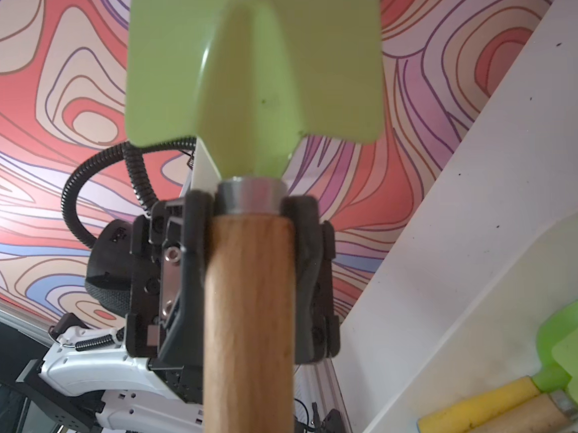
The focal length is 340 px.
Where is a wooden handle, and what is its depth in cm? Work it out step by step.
Location: (247, 327)
Edge pixels: (203, 370), (293, 371)
Span in the image = √((293 - 203)² + (371 - 370)²) = 90 px
Physical span ≈ 2.1 cm
Depth = focal length · physical span / span in the image = 340 · 2.1 / 90 = 7.9 cm
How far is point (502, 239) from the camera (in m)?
0.381
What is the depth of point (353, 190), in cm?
63.9
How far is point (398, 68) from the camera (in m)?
0.565
